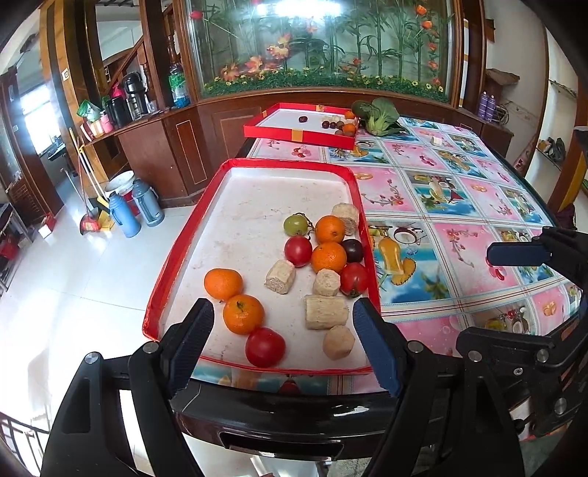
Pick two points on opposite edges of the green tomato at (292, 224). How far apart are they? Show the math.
Actual span ≈ 2.8 cm
Edges: (283, 225), (307, 224)
Span in pixels = sqrt((307 - 283)^2 + (225 - 224)^2) = 24 px
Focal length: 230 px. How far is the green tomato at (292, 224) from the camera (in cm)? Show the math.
Depth = focal length * actual span / span in pixels = 230 * 2.8 / 24 = 26.8 cm
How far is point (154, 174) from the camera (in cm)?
140.9
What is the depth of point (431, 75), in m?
0.98
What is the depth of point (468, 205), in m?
0.30
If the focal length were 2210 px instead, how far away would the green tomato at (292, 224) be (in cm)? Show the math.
Depth = focal length * actual span / span in pixels = 2210 * 2.8 / 24 = 257.8 cm
